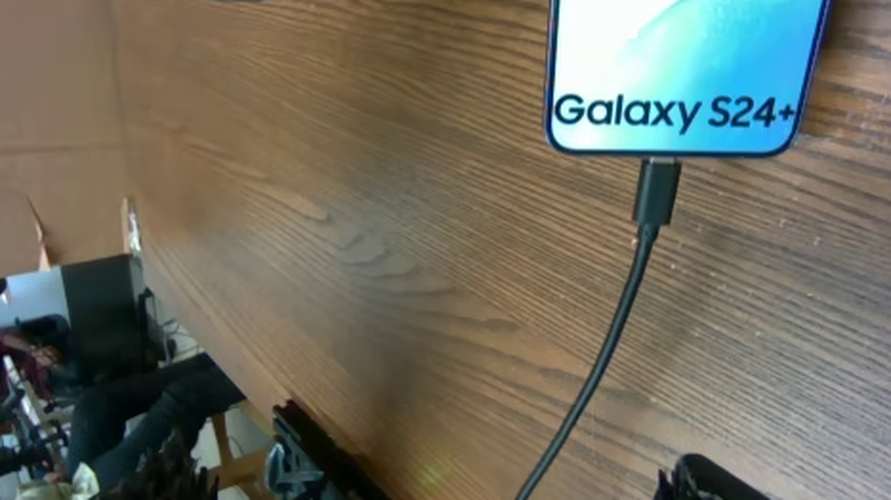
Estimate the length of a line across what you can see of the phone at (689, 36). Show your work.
True size ≈ 7.4 cm
Edges: (550, 36), (821, 36)
Size in pixels = 821 − 550 = 271 px
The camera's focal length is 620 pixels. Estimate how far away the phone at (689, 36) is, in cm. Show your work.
Depth = focal length × true size ÷ size in pixels = 620 × 7.4 ÷ 271 = 16.9 cm
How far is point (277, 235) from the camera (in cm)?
52.6
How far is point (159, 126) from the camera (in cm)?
68.6
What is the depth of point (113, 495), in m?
0.077
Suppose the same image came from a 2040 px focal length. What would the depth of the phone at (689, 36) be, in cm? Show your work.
Depth = focal length × true size ÷ size in pixels = 2040 × 7.4 ÷ 271 = 55.7 cm
